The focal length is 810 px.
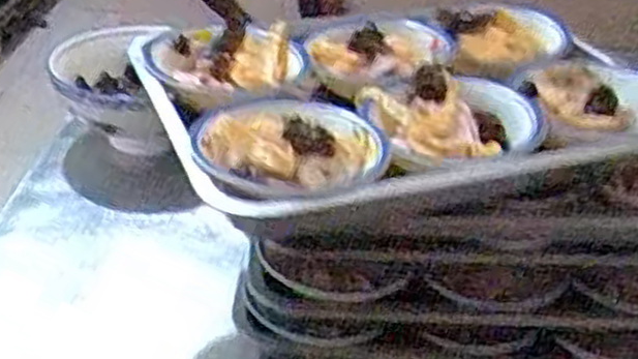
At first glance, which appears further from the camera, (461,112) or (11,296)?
(11,296)

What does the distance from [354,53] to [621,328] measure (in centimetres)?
30.2

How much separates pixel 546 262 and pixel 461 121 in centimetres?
12.7

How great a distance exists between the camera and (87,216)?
2.646ft

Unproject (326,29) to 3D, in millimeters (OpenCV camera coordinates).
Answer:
(6, -134, 726)

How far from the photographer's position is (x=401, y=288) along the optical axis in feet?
2.001

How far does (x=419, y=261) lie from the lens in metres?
0.599

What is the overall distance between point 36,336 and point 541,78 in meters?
0.503

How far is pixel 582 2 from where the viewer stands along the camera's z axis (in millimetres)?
1146

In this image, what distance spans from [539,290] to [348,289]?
0.473ft

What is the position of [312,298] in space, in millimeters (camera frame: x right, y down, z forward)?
(-5, 91, 613)

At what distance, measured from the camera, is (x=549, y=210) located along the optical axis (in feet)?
1.858

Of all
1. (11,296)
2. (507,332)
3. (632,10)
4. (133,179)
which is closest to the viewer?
(507,332)

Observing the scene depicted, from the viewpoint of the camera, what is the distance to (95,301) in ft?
2.481

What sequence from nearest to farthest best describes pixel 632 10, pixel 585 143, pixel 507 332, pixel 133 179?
pixel 585 143
pixel 507 332
pixel 133 179
pixel 632 10

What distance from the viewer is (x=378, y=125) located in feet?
1.891

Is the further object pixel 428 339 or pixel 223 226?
pixel 223 226

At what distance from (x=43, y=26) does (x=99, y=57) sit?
1857 mm

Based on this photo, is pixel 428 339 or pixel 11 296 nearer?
pixel 428 339

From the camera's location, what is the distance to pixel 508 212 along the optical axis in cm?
56.7

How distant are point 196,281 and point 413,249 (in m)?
0.251

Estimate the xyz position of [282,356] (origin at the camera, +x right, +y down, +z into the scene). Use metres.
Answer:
(-0.029, 0.140, 0.636)

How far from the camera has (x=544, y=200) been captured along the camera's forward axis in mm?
559
